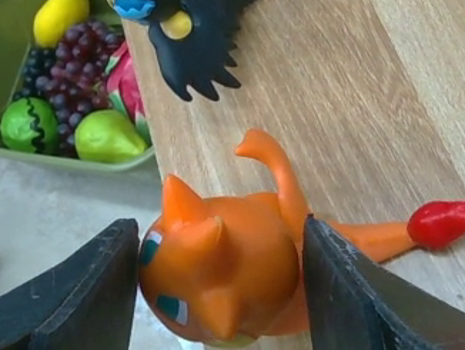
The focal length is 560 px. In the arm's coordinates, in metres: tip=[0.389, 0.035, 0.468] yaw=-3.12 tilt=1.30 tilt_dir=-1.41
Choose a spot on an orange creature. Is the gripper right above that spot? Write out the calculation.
Orange creature: at (220, 257)
Where the gripper would land: (218, 223)
Gap right in the image ~ 0.007 m
Gap up in the image ~ -0.012 m
Image right, in the arm's axes = (cos(yaw), sin(yaw)) = (cos(-3.12), sin(-3.12)) = (-1.000, -0.022)
Image up, in the arm's axes = (-sin(yaw), cos(yaw)) = (0.022, -1.000)
Move = gap right * image right + gap up * image up = 0.007 * (-1.000, -0.022) + (-0.012) * (0.022, -1.000) = (-0.007, 0.012) m
New position = tip + move = (0.389, 0.035) + (-0.007, 0.012) = (0.382, 0.047) m
Length of the move = sqrt((-0.007)**2 + 0.012**2) = 0.014 m
Lined up (within 0.02 m)? 0.014 < 0.02, so yes
